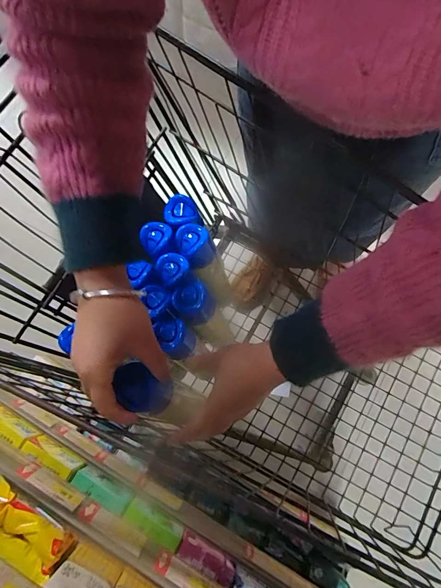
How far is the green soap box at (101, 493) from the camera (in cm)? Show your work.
Endpoints: (75, 473), (128, 505)
Actual size ≈ 10.8 cm
Apparent size = sqrt((128 - 75)^2 + (505 - 473)^2) = 62 px
Focal length ≈ 360 px
Depth = focal length * actual size / apparent size = 360 * 10.8 / 62 = 62.7 cm
